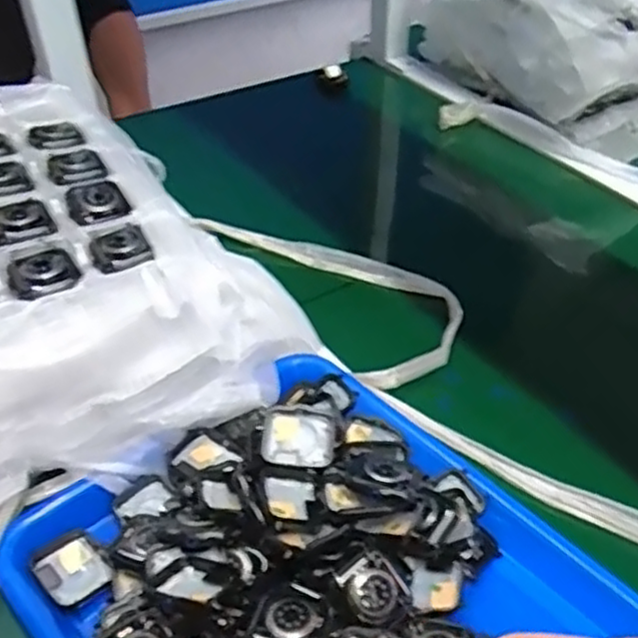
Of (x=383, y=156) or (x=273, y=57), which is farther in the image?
(x=273, y=57)

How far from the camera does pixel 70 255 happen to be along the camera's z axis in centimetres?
46.2

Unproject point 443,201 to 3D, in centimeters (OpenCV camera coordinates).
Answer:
(18.7, -17.5, 108.1)

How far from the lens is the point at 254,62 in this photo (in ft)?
5.46

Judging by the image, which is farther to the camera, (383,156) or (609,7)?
(383,156)

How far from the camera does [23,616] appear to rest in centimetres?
41.5

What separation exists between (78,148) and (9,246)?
123mm

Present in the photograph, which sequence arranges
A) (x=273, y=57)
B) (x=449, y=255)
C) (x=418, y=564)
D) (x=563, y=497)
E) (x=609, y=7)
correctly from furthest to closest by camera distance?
(x=273, y=57) → (x=449, y=255) → (x=609, y=7) → (x=563, y=497) → (x=418, y=564)

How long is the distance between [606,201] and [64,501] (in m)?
0.71

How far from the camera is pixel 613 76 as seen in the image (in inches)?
29.79

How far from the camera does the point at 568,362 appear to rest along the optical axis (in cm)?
105.4

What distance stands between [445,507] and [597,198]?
0.60 m

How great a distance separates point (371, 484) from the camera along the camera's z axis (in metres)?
0.41

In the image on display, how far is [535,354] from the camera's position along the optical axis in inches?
43.03

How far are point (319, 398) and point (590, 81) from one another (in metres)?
0.50

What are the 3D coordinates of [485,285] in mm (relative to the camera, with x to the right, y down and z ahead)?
(261, -51, 1119)

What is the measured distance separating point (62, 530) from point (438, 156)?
0.76 meters

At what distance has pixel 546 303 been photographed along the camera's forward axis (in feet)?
3.46

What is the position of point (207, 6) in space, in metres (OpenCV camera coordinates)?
(-0.208, -0.592, 1.432)

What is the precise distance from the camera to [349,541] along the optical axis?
406 millimetres

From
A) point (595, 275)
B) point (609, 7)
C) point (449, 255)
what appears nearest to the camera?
point (609, 7)

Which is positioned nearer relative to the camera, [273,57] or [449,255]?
[449,255]

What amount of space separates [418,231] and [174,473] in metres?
0.73
